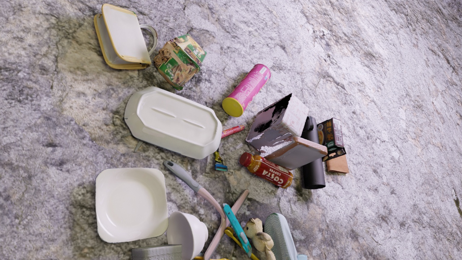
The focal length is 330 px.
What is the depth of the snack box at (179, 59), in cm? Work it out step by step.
Opposite edges: (196, 41), (163, 77)
Real span across the line of sight ≈ 13.7 cm
Span in the image = sqrt((196 - 163)^2 + (77 - 41)^2) = 49 px
Distance from the camera = focal length * real span / span in the image = 330 * 13.7 / 49 = 92.3 cm
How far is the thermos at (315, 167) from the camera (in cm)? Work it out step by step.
Opposite edges: (307, 116), (316, 189)
Real span across the line of sight ≈ 24.8 cm
Span in the image = sqrt((316 - 307)^2 + (189 - 116)^2) = 74 px
Distance from the camera = focal length * real span / span in the image = 330 * 24.8 / 74 = 110.6 cm
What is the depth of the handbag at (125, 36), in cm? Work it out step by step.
Opposite edges: (125, 9), (125, 69)
Real span across the line of sight ≈ 16.3 cm
Span in the image = 69 - 9 = 60 px
Distance from the camera = focal length * real span / span in the image = 330 * 16.3 / 60 = 89.7 cm
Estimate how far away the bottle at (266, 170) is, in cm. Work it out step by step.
Opposite edges: (240, 156), (291, 182)
Real span across the line of sight ≈ 17.4 cm
Span in the image = sqrt((291 - 240)^2 + (182 - 156)^2) = 57 px
Distance from the camera = focal length * real span / span in the image = 330 * 17.4 / 57 = 100.7 cm
